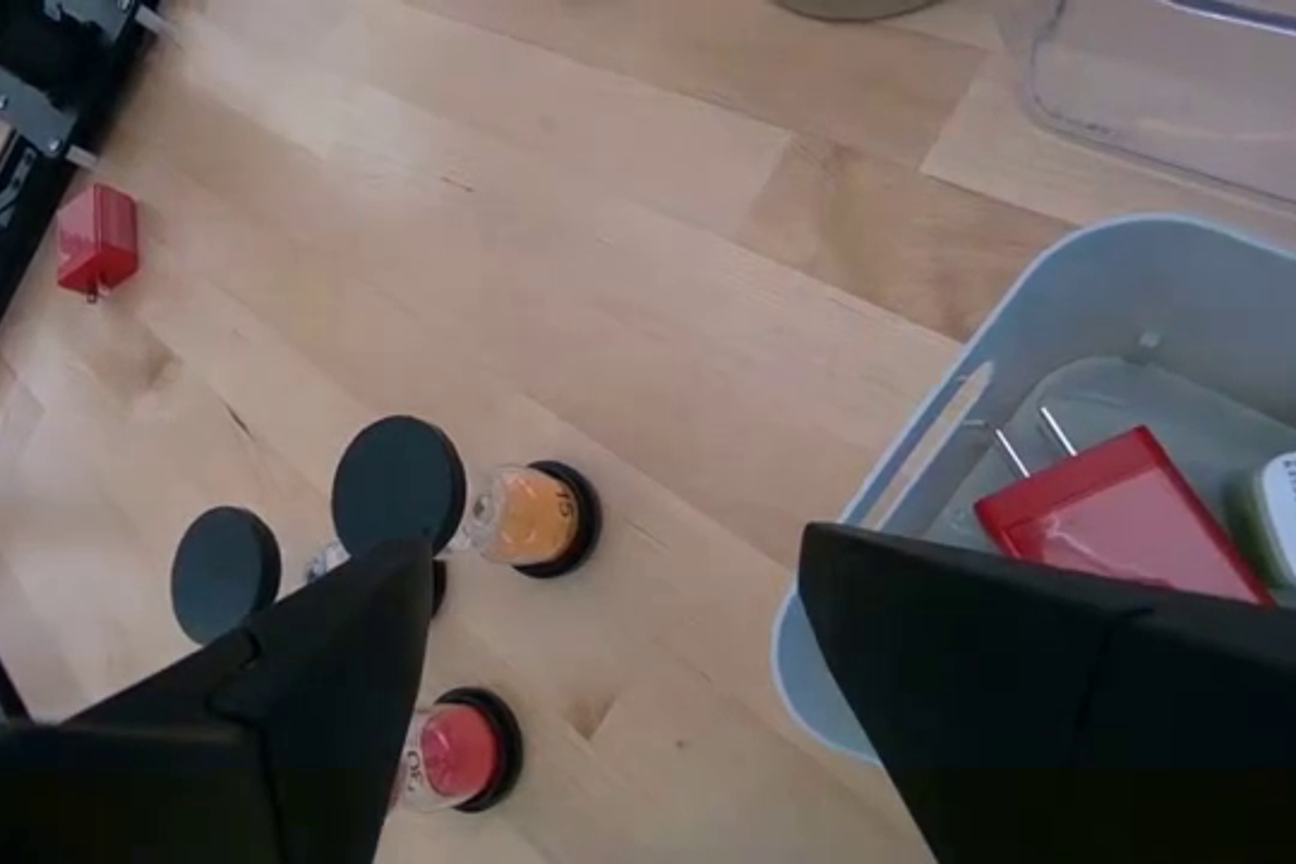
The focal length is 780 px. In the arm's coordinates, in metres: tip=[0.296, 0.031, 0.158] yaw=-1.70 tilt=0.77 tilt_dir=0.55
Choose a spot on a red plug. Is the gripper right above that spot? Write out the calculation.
Red plug: at (1102, 517)
Where the gripper would land: (860, 586)
Gap right in the image ≈ 0.066 m
Gap up in the image ≈ 0.016 m
Image right, in the arm's axes = (cos(yaw), sin(yaw)) = (cos(-1.70), sin(-1.70)) = (-0.129, -0.992)
Image up, in the arm's axes = (-sin(yaw), cos(yaw)) = (0.992, -0.129)
Move = gap right × image right + gap up × image up = 0.066 × (-0.129, -0.992) + 0.016 × (0.992, -0.129) = (0.007, -0.068) m
Target = tip + move = (0.296, 0.031) + (0.007, -0.068) = (0.303, -0.037) m
Distance to move = √(0.007² + (-0.068)²) = 0.068 m
Lined up (within 0.02 m)? 0.068 ≥ 0.02, so no
